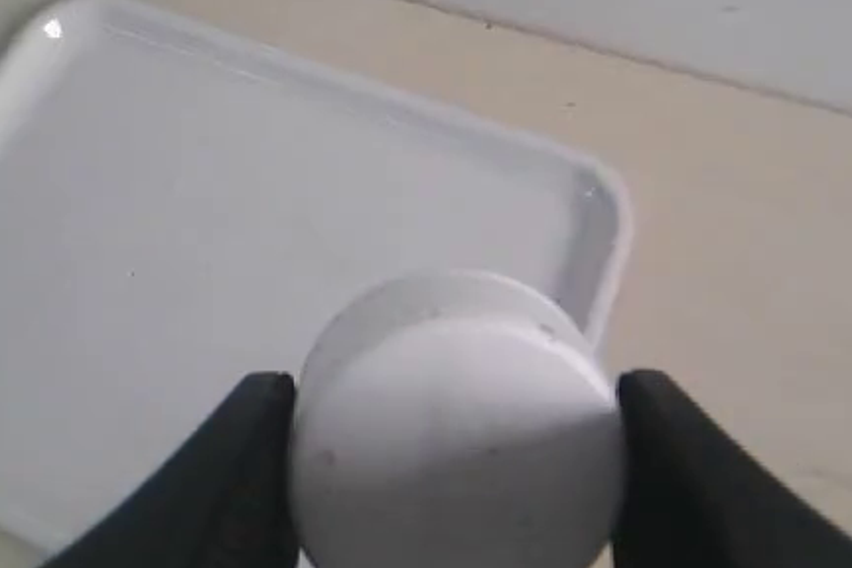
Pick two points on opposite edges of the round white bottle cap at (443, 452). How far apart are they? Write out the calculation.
True span: about 3.4 cm
Opposite edges: (292, 452), (622, 452)
Span in pixels = 622 - 292 = 330 px
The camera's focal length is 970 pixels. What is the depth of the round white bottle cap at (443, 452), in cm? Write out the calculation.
Distance from the camera = focal length * true span / span in pixels = 970 * 3.4 / 330 = 10.0 cm
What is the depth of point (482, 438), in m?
0.10
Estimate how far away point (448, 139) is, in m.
0.38
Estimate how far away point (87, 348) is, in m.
0.35
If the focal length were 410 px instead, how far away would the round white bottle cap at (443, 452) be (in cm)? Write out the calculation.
Distance from the camera = focal length * true span / span in pixels = 410 * 3.4 / 330 = 4.2 cm
